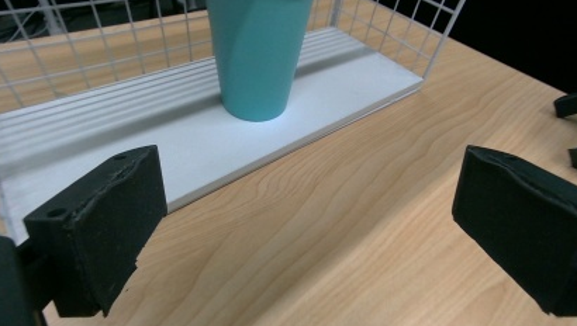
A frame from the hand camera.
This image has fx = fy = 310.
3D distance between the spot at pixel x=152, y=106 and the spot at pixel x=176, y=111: 23 mm.
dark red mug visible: No.
